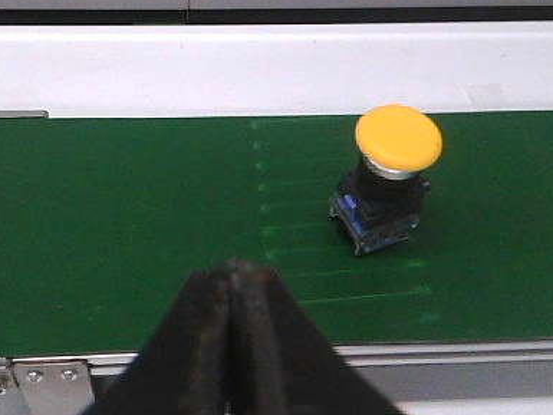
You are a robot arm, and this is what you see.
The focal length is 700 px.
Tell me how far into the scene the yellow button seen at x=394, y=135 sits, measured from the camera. about 0.318 m
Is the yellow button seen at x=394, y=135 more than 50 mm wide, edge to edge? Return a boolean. false
